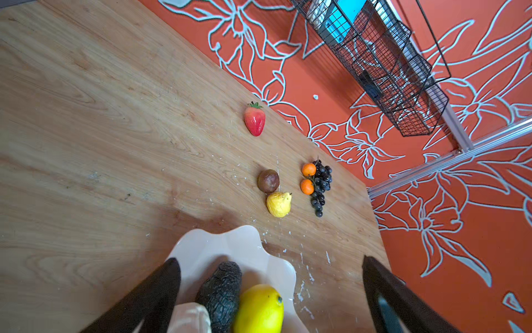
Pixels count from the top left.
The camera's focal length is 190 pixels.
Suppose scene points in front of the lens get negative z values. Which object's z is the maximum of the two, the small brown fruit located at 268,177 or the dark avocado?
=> the dark avocado
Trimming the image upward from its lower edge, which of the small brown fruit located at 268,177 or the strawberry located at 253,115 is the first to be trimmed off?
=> the small brown fruit
